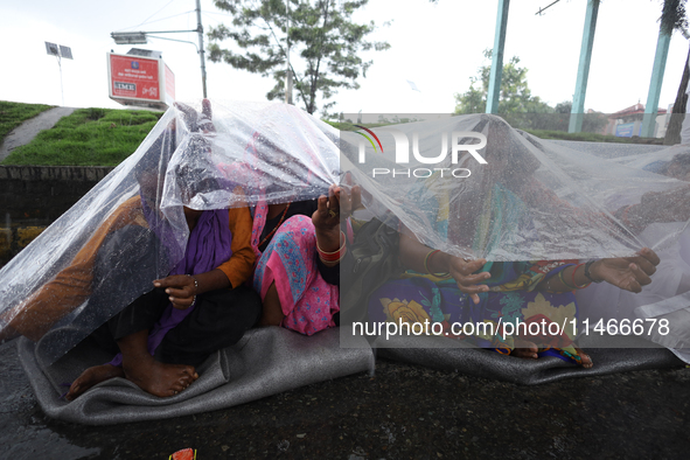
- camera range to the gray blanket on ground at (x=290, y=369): 1.2 meters
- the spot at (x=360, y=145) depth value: 1.4 meters
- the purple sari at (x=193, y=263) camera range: 1.2 meters
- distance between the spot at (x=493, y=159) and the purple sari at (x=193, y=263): 0.9 meters
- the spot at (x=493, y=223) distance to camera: 1.3 meters
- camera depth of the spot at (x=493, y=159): 1.3 meters
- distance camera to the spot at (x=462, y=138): 1.3 meters
